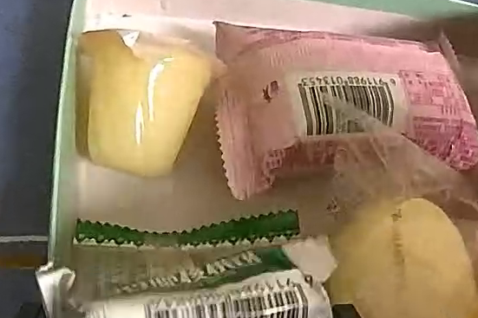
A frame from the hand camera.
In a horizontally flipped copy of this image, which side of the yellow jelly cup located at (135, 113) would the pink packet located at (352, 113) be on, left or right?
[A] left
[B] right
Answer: [A] left
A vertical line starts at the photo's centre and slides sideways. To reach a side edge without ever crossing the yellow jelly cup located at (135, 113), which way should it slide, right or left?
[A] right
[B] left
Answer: [A] right
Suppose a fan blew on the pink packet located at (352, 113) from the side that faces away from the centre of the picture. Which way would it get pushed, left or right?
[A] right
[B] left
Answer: [B] left
